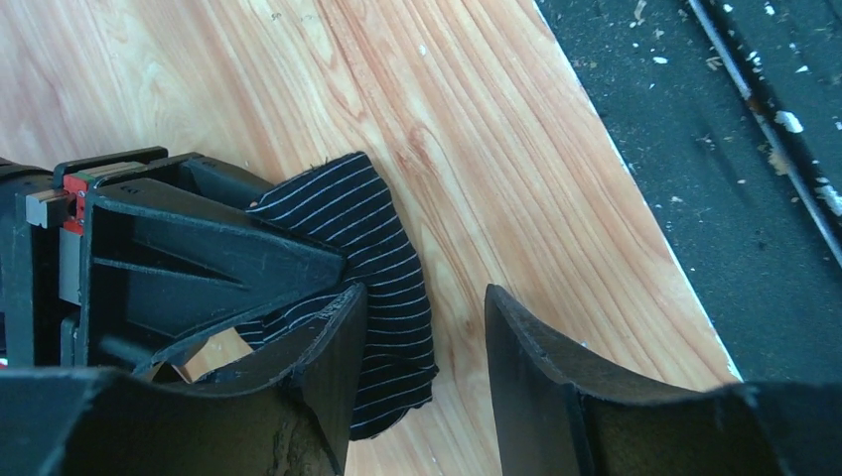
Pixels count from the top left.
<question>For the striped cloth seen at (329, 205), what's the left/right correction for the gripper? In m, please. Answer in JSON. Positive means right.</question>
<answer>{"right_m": -0.033}</answer>
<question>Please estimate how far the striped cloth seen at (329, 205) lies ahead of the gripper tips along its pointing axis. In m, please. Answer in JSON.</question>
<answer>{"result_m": 0.024}</answer>
